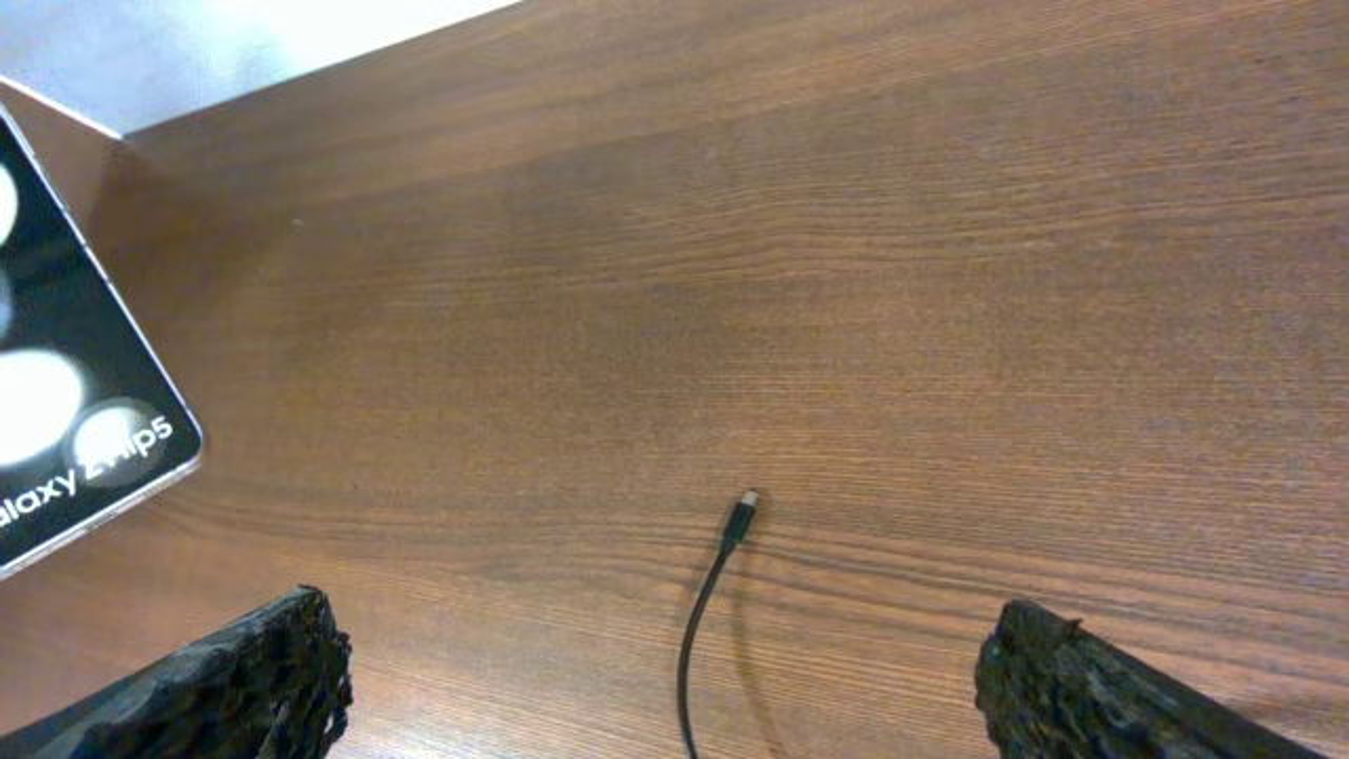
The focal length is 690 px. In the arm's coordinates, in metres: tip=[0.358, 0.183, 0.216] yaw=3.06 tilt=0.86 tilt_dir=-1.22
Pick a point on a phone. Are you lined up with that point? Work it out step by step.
Phone: pixel (100, 433)
Where the gripper would land if it went straight down: (905, 621)
Offset right in the picture ≈ -0.190 m
Offset up in the picture ≈ 0.050 m
Picture right, in the arm's axes = (cos(yaw), sin(yaw)) = (cos(3.06), sin(3.06)) = (-0.997, 0.082)
Picture up, in the arm's axes = (-sin(yaw), cos(yaw)) = (-0.082, -0.997)
Move = offset right · picture right + offset up · picture up = -0.190 · (-0.997, 0.082) + 0.050 · (-0.082, -0.997) = (0.185, -0.065) m
Goal = tip + move = (0.358, 0.183) + (0.185, -0.065) = (0.543, 0.118) m
Length of the move = √(0.185² + (-0.065)²) = 0.196 m
Lined up (within 0.02 m)? 0.196 ≥ 0.02, so no
